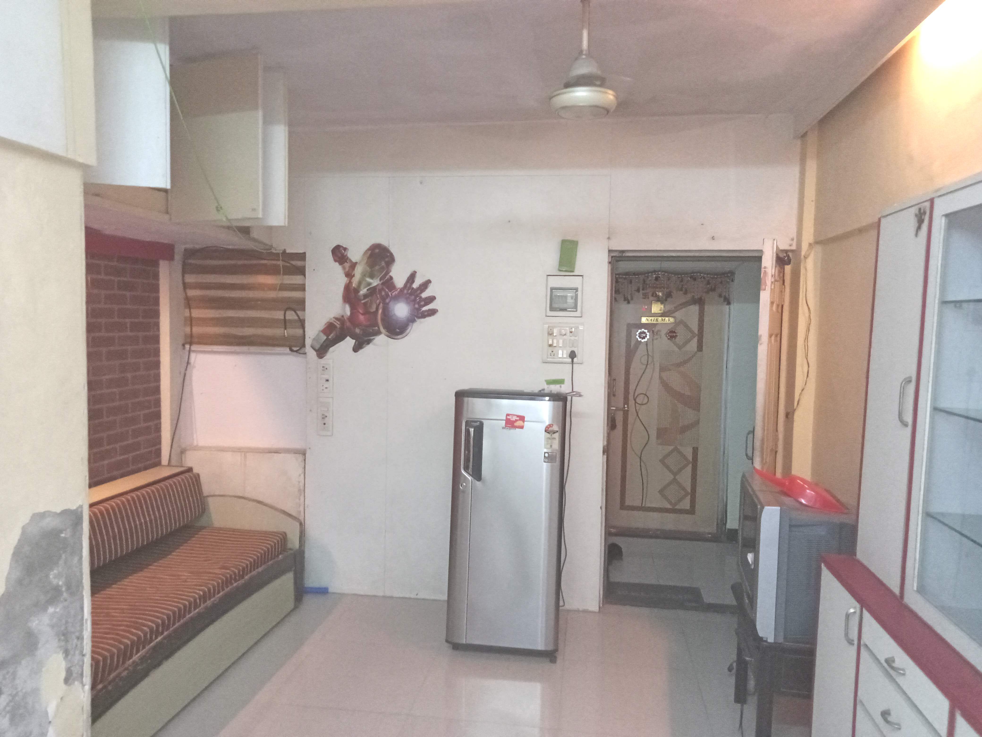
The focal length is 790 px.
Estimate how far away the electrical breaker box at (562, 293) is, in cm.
443.8
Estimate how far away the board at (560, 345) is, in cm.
444.5
